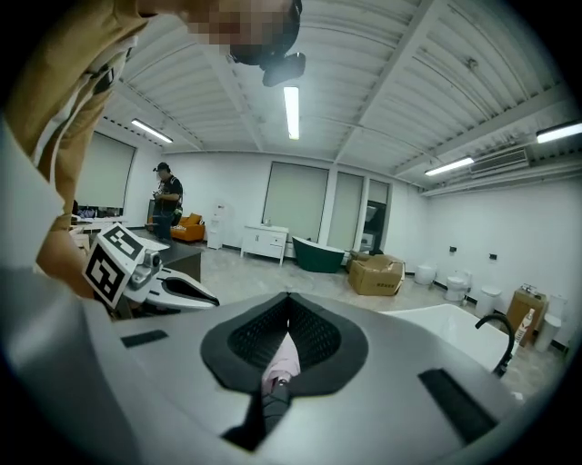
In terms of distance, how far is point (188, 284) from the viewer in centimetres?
19.1

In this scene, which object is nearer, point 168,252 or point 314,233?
point 168,252

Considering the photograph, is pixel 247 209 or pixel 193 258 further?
pixel 247 209

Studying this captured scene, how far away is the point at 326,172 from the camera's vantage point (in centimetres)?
347.3

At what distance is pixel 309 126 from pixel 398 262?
298.1 centimetres

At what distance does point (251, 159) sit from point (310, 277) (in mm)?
3319

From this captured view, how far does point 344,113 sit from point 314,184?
1.926 metres

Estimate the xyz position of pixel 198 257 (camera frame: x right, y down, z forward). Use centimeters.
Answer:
(-61.7, 20.4, 82.5)

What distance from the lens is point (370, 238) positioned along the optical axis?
360.5 cm

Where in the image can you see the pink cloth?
(284, 355)

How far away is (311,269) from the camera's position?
2893 mm

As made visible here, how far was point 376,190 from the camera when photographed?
3.425 meters

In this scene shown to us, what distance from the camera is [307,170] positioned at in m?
3.498

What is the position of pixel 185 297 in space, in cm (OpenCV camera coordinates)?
(-14.4, 9.7, 15.1)

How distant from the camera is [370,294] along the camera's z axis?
79.04 inches

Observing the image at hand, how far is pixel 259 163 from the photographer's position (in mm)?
3467

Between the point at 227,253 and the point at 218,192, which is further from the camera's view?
the point at 218,192

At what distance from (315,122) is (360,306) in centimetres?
314.4
